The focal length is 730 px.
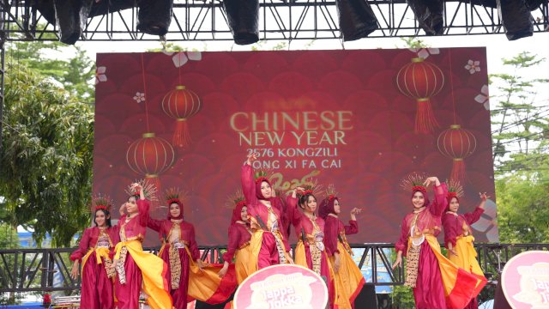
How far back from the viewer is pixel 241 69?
946 cm

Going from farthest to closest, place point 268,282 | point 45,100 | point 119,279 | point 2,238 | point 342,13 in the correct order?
point 2,238
point 45,100
point 342,13
point 119,279
point 268,282

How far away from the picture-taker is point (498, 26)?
30.0 feet

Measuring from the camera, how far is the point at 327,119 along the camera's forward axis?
9.34 meters

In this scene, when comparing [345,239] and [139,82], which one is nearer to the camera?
[345,239]

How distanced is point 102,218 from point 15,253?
6.99 feet

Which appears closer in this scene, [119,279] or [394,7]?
[119,279]

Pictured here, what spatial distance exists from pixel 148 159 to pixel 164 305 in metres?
2.80

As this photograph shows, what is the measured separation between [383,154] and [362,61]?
124 cm

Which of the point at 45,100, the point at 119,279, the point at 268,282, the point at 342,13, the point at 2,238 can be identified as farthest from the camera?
the point at 2,238

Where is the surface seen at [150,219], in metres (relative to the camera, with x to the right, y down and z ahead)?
(-1.29, 0.68, 7.62)

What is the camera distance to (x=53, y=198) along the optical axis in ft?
40.0

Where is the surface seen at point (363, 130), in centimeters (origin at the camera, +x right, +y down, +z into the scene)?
(113, -30, 932)

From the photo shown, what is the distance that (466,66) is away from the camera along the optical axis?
373 inches

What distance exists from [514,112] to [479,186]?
13695 millimetres

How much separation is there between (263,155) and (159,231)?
203cm

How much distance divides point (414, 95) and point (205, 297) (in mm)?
3817

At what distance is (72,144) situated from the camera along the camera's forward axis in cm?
1229

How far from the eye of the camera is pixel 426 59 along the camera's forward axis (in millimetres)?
9555

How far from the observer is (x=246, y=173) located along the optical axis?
668cm

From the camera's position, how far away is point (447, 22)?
9438mm

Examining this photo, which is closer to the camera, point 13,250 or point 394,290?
point 13,250

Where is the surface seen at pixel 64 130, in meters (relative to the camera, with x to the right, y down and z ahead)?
(-3.43, -0.40, 11.96)
